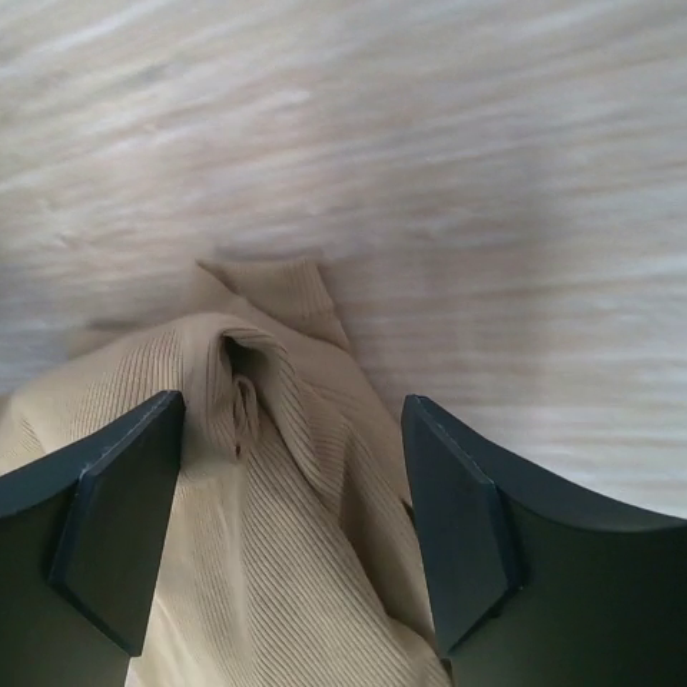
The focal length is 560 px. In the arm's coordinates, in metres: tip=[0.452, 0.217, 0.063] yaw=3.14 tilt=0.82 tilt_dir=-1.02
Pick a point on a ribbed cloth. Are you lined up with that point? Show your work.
Ribbed cloth: pixel (292, 580)
Where the gripper would land if lowered straight down: (318, 394)
Offset right in the picture ≈ 0.001 m
Offset up in the picture ≈ -0.050 m
Picture right, in the arm's axes = (cos(yaw), sin(yaw)) = (cos(3.14), sin(3.14)) = (-1.000, 0.002)
Picture up, in the arm's axes = (-sin(yaw), cos(yaw)) = (-0.002, -1.000)
Move = offset right · picture right + offset up · picture up = 0.001 · (-1.000, 0.002) + (-0.050) · (-0.002, -1.000) = (-0.001, 0.050) m
New position = tip + move = (0.452, 0.217) + (-0.001, 0.050) = (0.451, 0.267) m
Length of the move = √((-0.001)² + 0.050²) = 0.050 m
Lined up (within 0.02 m)? 0.050 ≥ 0.02, so no
